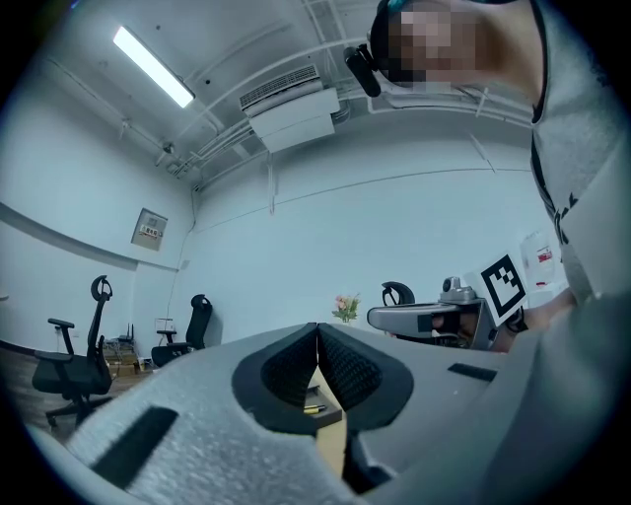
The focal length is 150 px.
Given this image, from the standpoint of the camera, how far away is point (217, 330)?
151.9cm

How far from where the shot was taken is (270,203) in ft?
5.607

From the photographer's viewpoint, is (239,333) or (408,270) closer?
(408,270)

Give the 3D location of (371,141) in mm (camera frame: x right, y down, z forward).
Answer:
(698, -1324, 1519)

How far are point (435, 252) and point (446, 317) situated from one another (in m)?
1.218

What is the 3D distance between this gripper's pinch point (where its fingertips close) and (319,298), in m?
1.179

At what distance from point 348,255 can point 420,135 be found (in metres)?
1.762

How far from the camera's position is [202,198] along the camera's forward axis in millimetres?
2492

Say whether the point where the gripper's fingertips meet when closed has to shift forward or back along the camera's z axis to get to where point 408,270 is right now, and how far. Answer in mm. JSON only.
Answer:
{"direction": "forward", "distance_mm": 939}

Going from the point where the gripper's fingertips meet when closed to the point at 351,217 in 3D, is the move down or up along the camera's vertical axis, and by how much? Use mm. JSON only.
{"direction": "up", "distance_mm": 353}

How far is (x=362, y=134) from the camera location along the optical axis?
1.596 meters

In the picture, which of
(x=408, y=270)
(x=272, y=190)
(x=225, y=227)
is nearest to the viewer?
(x=408, y=270)

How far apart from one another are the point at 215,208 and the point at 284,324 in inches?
84.95

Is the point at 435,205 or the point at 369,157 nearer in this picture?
the point at 435,205

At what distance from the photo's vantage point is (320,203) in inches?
58.89

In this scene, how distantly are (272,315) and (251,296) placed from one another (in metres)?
0.325

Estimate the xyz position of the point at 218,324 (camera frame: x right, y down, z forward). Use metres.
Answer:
(-1.178, 0.918, 1.537)

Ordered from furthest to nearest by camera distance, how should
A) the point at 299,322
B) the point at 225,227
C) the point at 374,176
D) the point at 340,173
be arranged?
the point at 225,227 > the point at 340,173 > the point at 374,176 > the point at 299,322

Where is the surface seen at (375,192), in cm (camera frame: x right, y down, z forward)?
(59.0, -55.0, 132.7)

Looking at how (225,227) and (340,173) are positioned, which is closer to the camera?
(340,173)

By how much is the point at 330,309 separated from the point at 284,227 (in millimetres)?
949

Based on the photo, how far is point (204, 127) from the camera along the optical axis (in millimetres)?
1526

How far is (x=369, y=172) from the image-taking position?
55.60 inches

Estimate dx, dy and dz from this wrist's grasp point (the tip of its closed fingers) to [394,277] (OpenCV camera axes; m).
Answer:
(0.625, 0.167, 0.963)

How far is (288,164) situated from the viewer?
1.869m

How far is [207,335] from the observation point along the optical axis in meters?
1.557

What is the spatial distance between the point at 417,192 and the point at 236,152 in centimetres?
260.2
